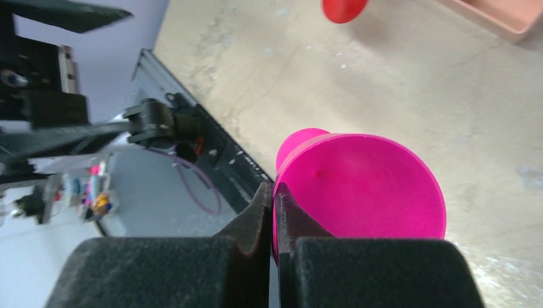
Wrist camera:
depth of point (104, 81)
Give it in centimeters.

Approx. 71.9 cm

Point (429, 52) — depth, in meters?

Approx. 0.353 m

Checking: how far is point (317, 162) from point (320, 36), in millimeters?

Approx. 344 mm

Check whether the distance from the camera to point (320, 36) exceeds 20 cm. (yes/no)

Yes

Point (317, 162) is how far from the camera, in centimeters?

Approx. 16.1 cm

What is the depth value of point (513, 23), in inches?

Approx. 11.9 in

